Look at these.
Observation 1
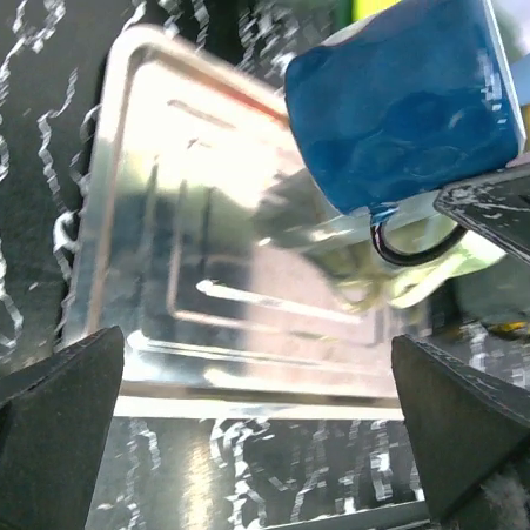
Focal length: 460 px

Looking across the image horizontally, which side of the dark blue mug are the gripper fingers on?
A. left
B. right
A.
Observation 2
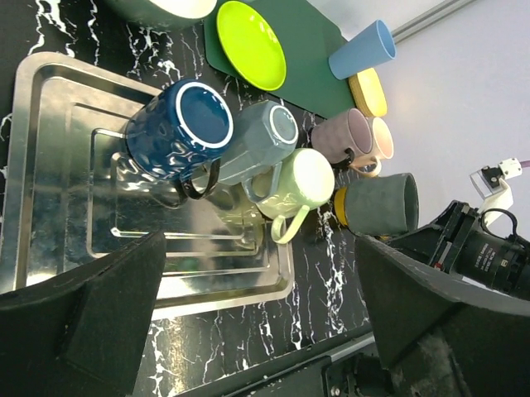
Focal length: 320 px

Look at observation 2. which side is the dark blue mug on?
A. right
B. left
B.
